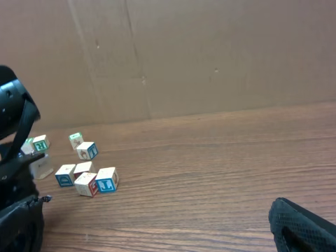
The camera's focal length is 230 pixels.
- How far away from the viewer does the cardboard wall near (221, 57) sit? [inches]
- 21.9 in
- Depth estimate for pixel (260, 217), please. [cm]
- 29.7 cm
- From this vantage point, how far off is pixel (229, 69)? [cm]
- 56.8 cm
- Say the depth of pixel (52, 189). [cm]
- 42.8 cm
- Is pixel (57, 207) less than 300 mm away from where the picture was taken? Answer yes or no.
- No
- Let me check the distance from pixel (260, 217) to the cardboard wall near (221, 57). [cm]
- 38.8 cm
